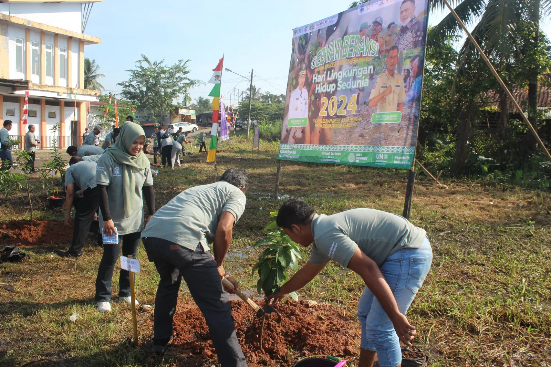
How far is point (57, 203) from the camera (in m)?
7.184
